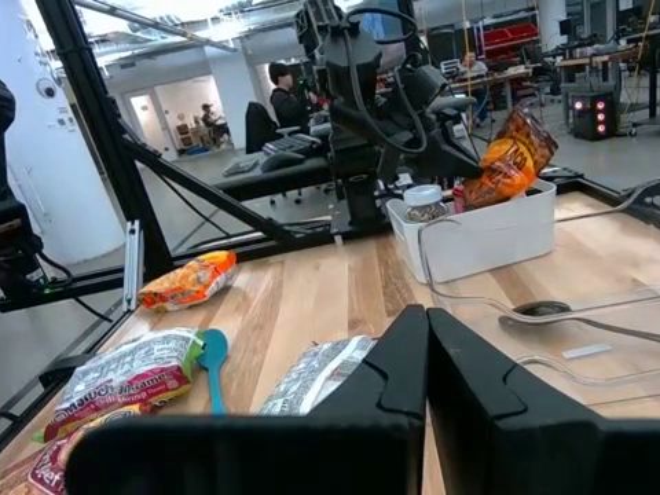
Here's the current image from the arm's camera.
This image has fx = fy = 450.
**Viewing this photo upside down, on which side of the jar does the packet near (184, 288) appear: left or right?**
Right.

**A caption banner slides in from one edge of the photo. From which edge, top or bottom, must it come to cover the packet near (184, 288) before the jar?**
Bottom.

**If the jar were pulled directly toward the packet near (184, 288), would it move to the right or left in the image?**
Left.

